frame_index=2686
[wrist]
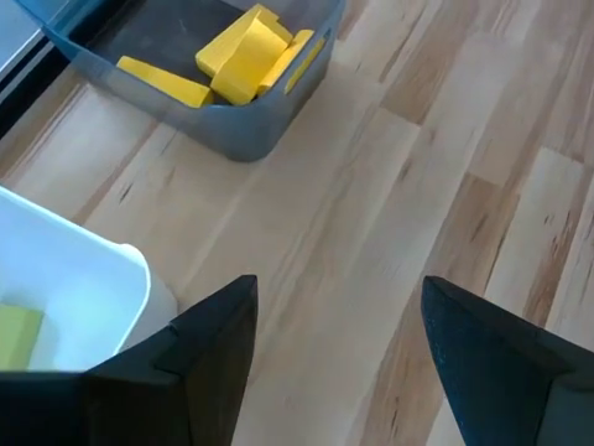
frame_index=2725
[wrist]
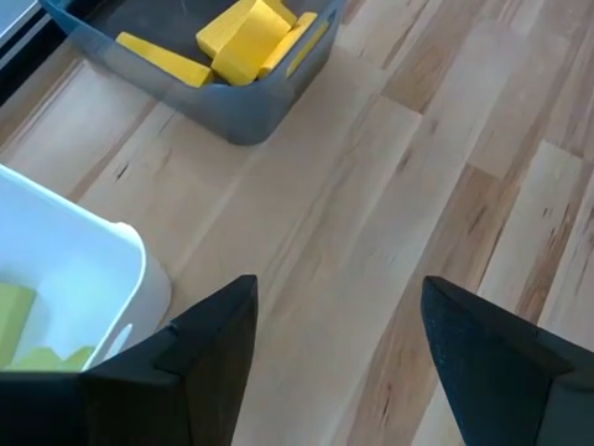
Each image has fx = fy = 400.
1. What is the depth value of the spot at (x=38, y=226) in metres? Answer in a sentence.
The spot at (x=38, y=226) has a depth from the camera of 0.266 m.
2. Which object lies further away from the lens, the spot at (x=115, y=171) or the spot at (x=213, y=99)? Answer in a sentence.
Ranking the spot at (x=115, y=171) and the spot at (x=213, y=99) by depth, the farther comes out as the spot at (x=115, y=171).
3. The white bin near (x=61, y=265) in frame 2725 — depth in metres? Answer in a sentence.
The white bin near (x=61, y=265) in frame 2725 has a depth from the camera of 0.259 m.
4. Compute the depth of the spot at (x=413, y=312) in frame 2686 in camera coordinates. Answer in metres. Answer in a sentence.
The camera's distance to the spot at (x=413, y=312) in frame 2686 comes out to 0.258 m.
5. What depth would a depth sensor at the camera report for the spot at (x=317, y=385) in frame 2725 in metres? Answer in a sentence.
The spot at (x=317, y=385) in frame 2725 sits 0.241 m from the camera.
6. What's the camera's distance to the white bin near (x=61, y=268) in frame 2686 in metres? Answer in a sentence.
The white bin near (x=61, y=268) in frame 2686 sits 0.266 m from the camera.
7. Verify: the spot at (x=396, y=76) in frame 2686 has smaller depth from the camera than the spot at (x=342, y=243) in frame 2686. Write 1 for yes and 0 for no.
0
